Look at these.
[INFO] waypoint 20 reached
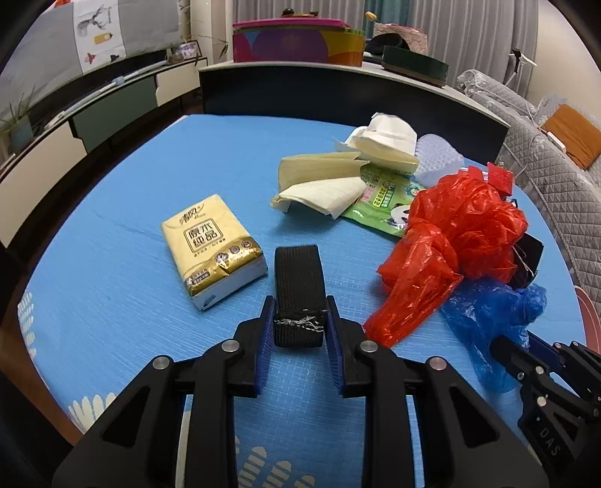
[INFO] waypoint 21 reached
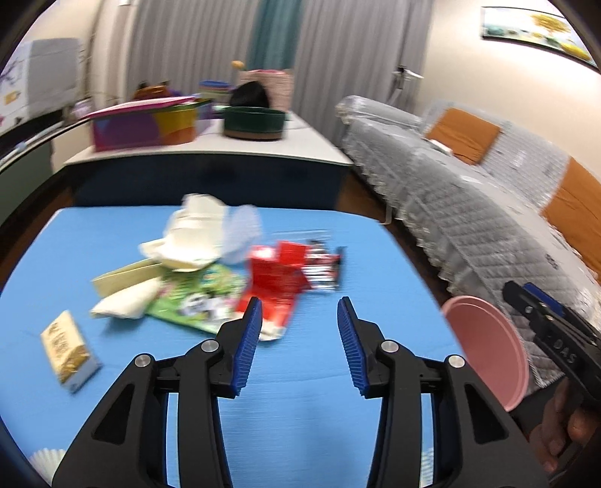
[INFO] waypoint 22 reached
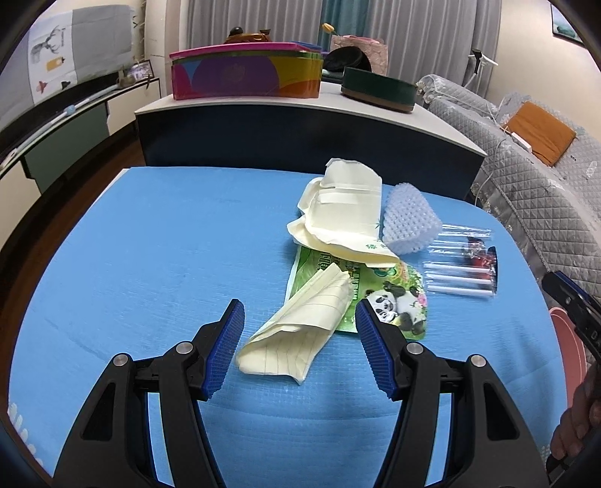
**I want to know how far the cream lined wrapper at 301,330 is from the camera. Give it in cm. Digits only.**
13.5

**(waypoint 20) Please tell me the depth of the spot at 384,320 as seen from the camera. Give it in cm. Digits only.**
10.9

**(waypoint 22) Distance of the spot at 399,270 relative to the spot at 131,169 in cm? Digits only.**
41.4

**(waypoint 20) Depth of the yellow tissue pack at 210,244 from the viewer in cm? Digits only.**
13.6

